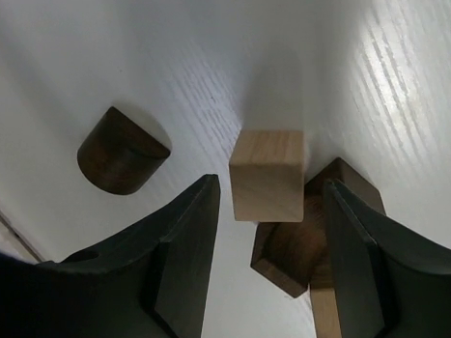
**Shifting the rounded dark block @ [118, 156] which way, right or left in the camera view, would widen the horizontal gap between it and the tan cube @ [266, 163]?**
left

**Imagine wiping the image blank with a sideways stroke beginning at the right border. Does the rounded dark block @ [118, 156] vanish ahead of the centre point?**
no

